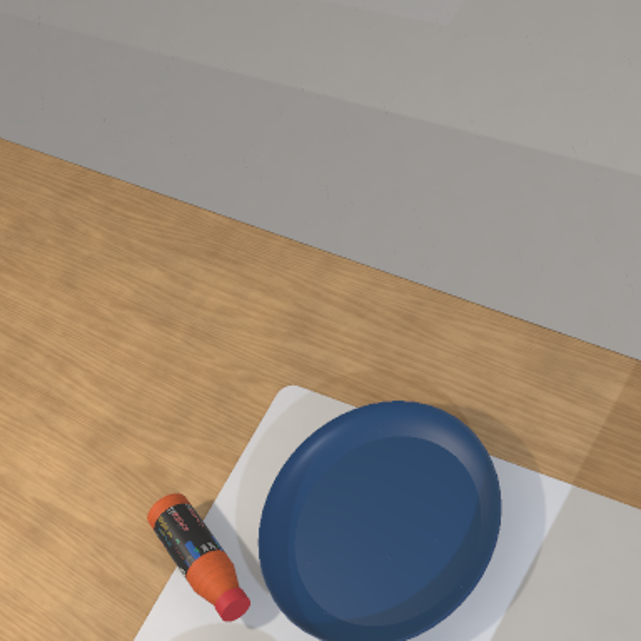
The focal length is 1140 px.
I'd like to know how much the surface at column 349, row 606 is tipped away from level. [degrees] 0
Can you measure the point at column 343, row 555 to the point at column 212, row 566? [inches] 5
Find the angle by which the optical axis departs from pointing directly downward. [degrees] 40
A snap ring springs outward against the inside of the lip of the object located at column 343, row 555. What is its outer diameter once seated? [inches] 9
